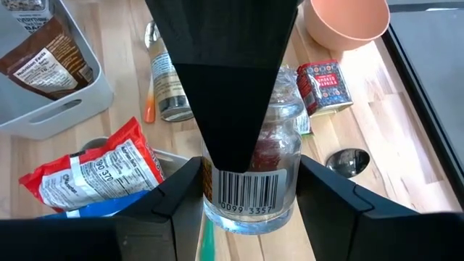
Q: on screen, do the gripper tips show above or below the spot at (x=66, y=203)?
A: In the photo, the gripper tips are above the spot at (x=66, y=203).
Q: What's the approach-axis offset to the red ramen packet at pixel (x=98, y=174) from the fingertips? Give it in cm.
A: 9.8 centimeters or so.
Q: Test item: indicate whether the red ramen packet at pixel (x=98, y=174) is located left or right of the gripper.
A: Left, judging by the image.
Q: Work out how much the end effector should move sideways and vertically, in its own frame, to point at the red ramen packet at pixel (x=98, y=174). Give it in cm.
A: To line the gripper up with the red ramen packet at pixel (x=98, y=174) in its own frame, it should move 13.5 centimeters to the left and 6.3 centimeters down.
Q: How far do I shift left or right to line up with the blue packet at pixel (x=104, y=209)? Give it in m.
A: Roughly 0.129 meters to the left for the blue packet at pixel (x=104, y=209).
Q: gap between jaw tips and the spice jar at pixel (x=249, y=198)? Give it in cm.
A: The gap is 2.3 centimeters.
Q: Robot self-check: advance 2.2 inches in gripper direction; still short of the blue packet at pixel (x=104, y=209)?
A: yes
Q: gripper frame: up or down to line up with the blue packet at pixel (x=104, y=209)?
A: In the gripper frame, pointing straight at the blue packet at pixel (x=104, y=209) requires the gripper to move down.
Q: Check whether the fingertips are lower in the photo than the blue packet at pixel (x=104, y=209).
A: No.
